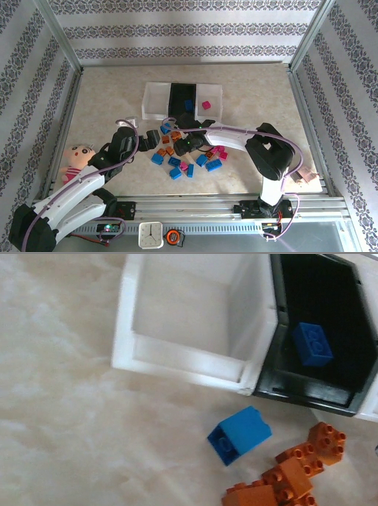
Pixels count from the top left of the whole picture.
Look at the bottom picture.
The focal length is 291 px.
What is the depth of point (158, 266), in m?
0.32
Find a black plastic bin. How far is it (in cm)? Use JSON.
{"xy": [334, 310], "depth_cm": 34.7}
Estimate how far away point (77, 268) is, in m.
0.28
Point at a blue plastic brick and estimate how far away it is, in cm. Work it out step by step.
Pixel: (238, 435)
Edge pixels: (215, 449), (262, 418)
Apparent size = √((262 − 215)² + (449 − 418)²) = 56 px
Real size ≈ 4.9 cm
Depth = focal length × real size / apparent size = 291 × 4.9 / 56 = 25.5 cm
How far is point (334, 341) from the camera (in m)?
0.34
